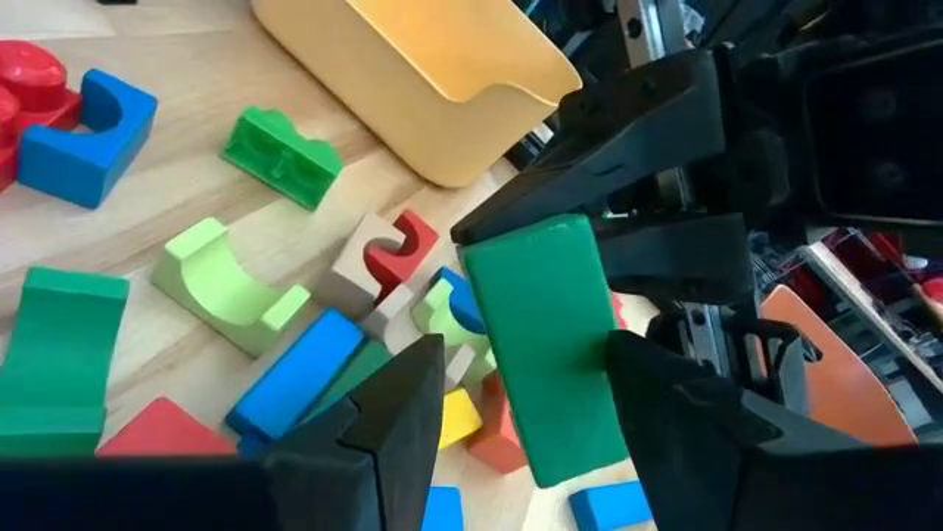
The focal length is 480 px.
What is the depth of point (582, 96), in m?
0.156
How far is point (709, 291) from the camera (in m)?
0.143
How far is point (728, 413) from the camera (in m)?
0.067
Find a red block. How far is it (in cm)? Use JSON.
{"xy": [162, 432], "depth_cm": 13.7}
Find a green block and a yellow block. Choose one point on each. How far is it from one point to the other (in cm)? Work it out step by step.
Green block: at (535, 267), depth ≈ 11.1 cm
Yellow block: at (460, 413), depth ≈ 26.7 cm
Difference across the image ≈ 8.4 cm
Depth difference = 26.7 − 11.1 = 15.6 cm
Total distance = √(difference across the image² + depth difference²) = √(8.4² + 15.6²) = 17.7 cm
